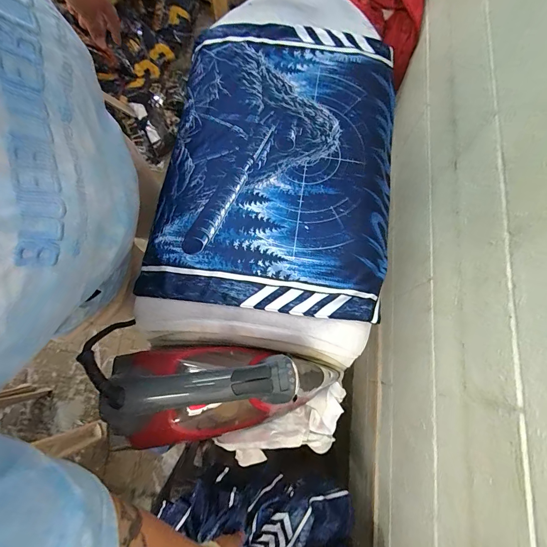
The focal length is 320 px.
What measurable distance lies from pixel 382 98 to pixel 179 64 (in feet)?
4.26

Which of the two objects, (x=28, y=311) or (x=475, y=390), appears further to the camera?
(x=475, y=390)

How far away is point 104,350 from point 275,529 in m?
0.87

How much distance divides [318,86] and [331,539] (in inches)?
33.07

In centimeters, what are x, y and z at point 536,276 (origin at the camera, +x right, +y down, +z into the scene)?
(30.0, 0.4, 36.0)

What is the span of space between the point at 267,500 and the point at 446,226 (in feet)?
2.08

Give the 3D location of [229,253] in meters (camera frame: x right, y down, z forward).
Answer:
(-0.064, -0.029, 0.457)

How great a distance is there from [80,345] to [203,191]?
1.03 meters

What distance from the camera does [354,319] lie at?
0.43 m

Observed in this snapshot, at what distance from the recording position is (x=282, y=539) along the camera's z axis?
582 mm

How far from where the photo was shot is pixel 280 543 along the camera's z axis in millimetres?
579

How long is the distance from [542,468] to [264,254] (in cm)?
39.5

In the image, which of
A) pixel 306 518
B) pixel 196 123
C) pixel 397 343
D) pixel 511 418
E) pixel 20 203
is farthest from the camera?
pixel 397 343

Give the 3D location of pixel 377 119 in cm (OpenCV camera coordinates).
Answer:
(17.3, -25.7, 52.6)

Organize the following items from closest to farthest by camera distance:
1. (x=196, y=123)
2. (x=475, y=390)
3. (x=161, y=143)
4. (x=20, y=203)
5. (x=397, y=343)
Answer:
(x=20, y=203), (x=475, y=390), (x=196, y=123), (x=397, y=343), (x=161, y=143)

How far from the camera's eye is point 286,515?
607 mm

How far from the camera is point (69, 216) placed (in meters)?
0.22

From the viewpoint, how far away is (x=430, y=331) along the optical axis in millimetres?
603

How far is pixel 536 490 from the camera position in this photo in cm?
33.0

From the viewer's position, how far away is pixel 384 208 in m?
0.51

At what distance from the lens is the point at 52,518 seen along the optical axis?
22.4 centimetres

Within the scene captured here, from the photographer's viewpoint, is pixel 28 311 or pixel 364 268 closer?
pixel 28 311
